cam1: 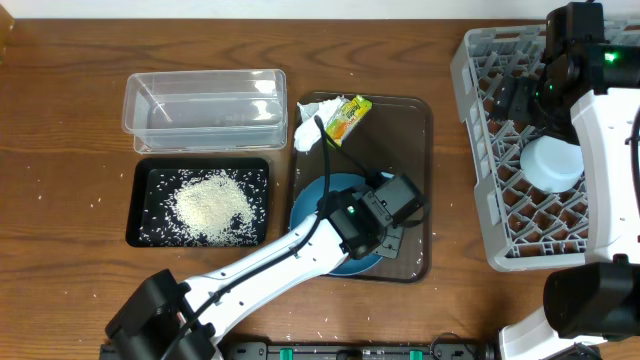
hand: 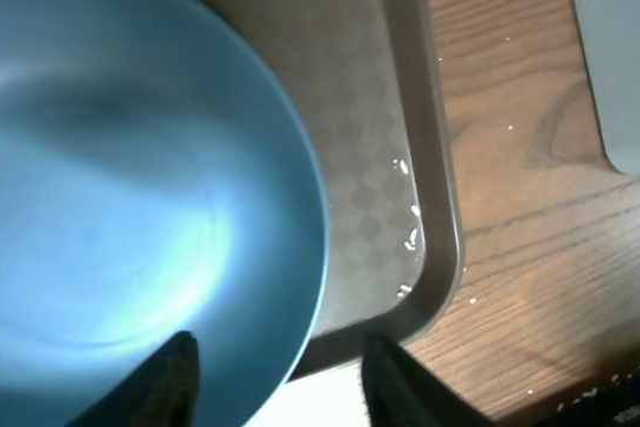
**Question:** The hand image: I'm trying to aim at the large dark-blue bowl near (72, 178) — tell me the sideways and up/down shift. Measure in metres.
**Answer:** 0.091m left and 0.010m up

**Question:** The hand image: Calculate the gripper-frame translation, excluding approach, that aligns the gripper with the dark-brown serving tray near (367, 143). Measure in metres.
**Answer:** 0.048m right and 0.018m up

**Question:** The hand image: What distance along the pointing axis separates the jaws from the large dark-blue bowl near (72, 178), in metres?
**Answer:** Around 0.092m

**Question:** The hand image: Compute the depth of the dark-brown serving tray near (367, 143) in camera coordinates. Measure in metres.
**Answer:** Around 0.197m

